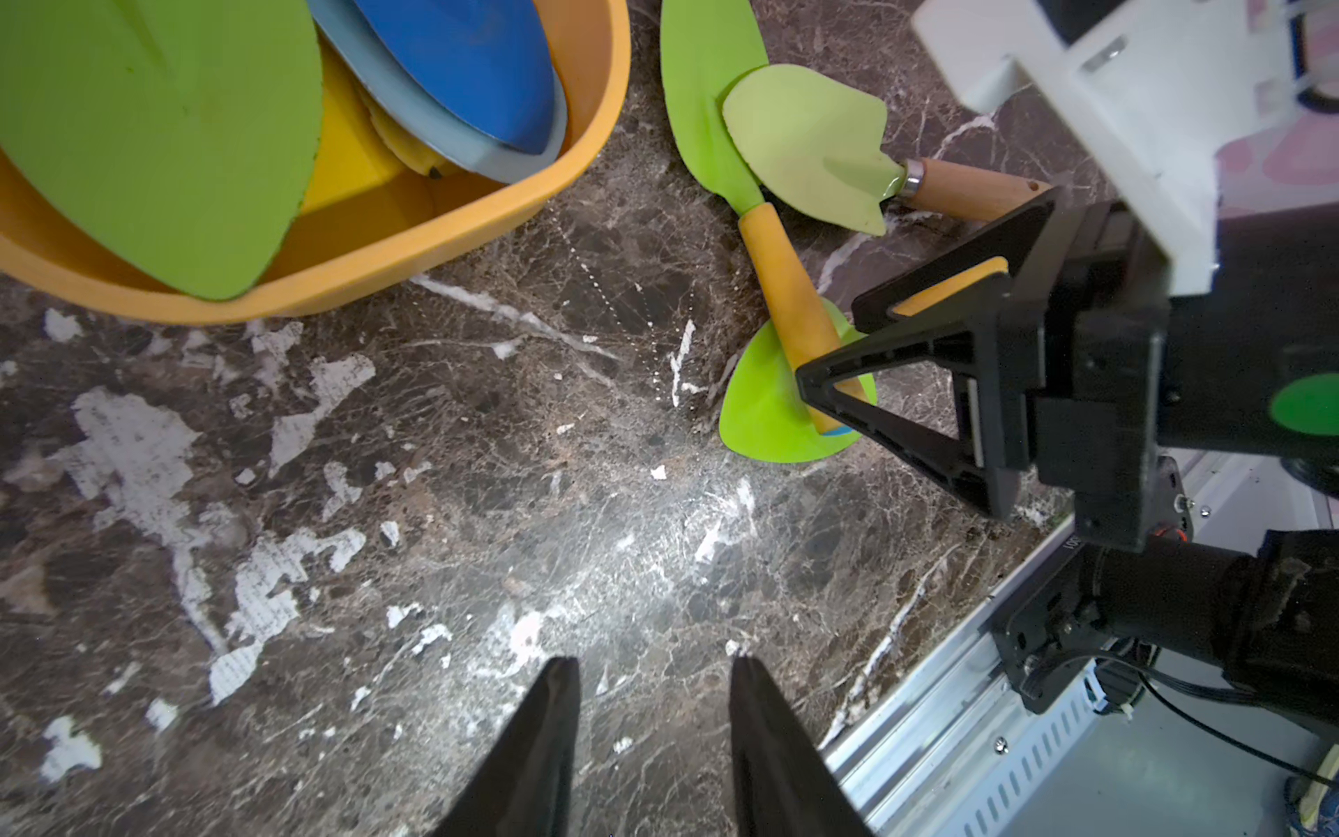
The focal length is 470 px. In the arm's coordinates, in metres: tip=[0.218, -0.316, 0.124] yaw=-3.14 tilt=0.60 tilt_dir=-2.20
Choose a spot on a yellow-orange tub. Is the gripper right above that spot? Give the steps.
Yellow-orange tub: pixel (436, 240)
Spot straight below the gripper: (557, 545)
Offset right in the image ≈ -0.043 m
Offset up in the image ≈ 0.093 m
Image right, in the arm's axes = (cos(yaw), sin(yaw)) = (cos(-3.14), sin(-3.14)) = (-1.000, -0.002)
Image up, in the arm's axes = (-sin(yaw), cos(yaw)) = (0.002, -1.000)
Move = offset right * image right + offset up * image up = -0.043 * (-1.000, -0.002) + 0.093 * (0.002, -1.000) = (0.043, -0.093) m
Goal = tip + move = (0.218, -0.316) + (0.043, -0.093) = (0.261, -0.409) m
Distance to move = sqrt(0.043^2 + (-0.093)^2) = 0.102 m
Lined up (within 0.02 m)? 0.102 >= 0.02, so no
